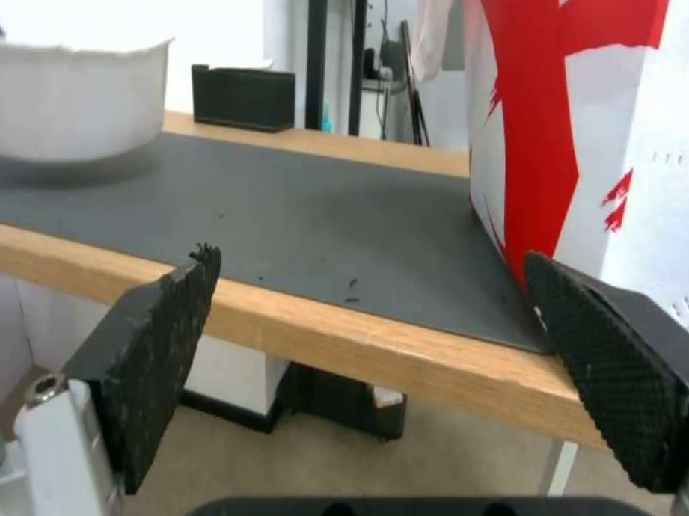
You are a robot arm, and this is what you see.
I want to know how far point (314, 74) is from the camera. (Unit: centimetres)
I'd say 103 centimetres.
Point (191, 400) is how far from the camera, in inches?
Depth: 50 inches.
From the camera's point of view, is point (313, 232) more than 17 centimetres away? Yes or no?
yes
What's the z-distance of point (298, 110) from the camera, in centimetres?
Point (298, 110) sits about 113 centimetres away.
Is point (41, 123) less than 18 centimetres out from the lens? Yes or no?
no
